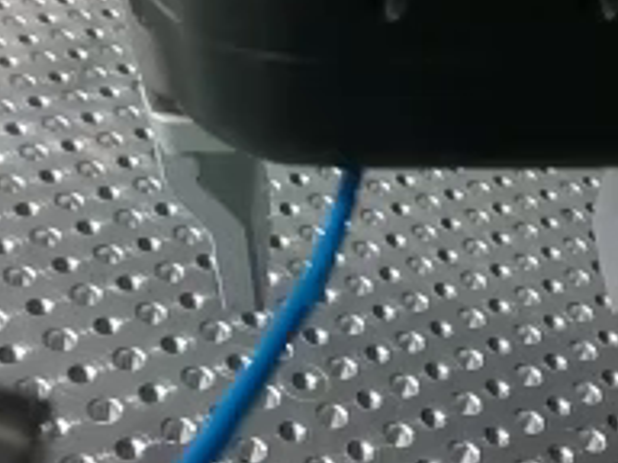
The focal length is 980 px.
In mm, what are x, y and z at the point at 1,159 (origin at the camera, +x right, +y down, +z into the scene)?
(-105, -25, 342)

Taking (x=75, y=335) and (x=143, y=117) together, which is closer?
(x=75, y=335)

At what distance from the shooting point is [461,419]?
29.4 cm

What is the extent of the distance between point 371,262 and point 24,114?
0.138 m

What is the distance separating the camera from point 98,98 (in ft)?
1.253

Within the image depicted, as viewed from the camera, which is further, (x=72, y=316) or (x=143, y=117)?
(x=143, y=117)

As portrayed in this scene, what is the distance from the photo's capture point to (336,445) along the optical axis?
27.5 cm

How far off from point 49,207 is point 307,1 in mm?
262

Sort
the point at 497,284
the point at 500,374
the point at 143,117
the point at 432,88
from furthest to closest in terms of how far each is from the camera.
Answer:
1. the point at 143,117
2. the point at 497,284
3. the point at 500,374
4. the point at 432,88

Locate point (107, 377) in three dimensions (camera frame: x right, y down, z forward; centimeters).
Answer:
(-5.6, 4.1, 27.7)

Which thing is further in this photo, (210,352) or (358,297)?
(358,297)

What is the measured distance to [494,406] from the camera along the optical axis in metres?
0.300

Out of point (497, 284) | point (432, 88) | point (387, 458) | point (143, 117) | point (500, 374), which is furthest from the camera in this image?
point (143, 117)

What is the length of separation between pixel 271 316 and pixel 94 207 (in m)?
0.073

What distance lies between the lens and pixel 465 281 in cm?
34.9

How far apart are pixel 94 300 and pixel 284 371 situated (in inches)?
2.47

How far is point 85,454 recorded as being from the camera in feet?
0.840

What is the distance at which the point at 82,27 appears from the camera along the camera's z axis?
0.420 metres

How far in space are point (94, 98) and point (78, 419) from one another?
157mm

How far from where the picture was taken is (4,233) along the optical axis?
312 millimetres

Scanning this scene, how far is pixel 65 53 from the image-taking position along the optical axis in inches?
15.80

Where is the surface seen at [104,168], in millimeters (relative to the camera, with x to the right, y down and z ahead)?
(-72, -22, 349)

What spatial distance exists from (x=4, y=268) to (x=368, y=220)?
131mm
